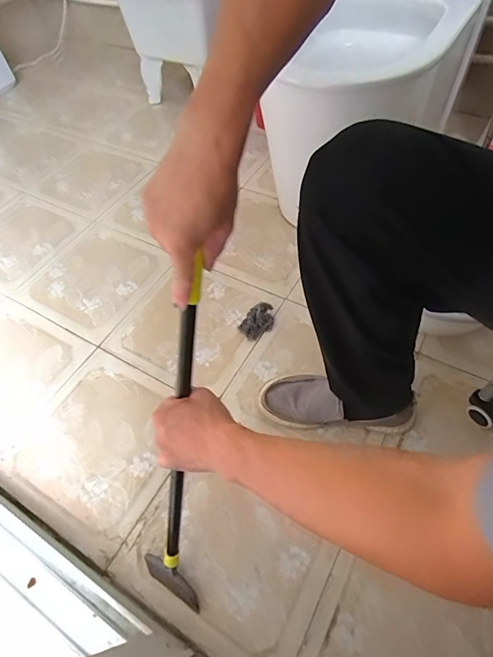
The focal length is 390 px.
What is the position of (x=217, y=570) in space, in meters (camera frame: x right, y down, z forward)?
(-0.043, 0.368, 0.597)

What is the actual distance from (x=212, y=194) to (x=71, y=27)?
1976mm

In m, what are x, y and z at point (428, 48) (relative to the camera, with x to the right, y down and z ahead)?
(0.319, -0.491, 0.659)

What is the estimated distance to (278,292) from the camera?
888mm

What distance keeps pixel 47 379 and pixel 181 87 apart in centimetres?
118.4

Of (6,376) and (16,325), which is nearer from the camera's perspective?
(6,376)

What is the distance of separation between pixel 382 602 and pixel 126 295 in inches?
29.99

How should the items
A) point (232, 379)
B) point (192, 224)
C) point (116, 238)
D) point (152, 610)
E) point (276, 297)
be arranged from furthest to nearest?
1. point (116, 238)
2. point (276, 297)
3. point (232, 379)
4. point (152, 610)
5. point (192, 224)

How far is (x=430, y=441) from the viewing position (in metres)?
0.690

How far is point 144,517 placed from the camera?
25.59 inches

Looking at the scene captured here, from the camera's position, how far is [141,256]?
0.979 m

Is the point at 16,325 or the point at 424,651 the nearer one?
the point at 424,651

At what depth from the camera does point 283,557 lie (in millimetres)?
590

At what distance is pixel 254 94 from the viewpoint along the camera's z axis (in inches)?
12.63

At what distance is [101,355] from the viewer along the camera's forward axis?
0.833m

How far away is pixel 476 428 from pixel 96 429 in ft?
2.282

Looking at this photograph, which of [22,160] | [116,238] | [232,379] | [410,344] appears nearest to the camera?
[410,344]

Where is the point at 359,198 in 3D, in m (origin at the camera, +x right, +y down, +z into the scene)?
(0.122, -0.140, 0.409)

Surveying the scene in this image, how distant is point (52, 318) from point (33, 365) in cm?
13.0

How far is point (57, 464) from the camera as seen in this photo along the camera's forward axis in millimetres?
713

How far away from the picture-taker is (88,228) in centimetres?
107.8

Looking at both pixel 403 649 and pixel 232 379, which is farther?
pixel 232 379

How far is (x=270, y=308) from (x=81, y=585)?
1.881 feet
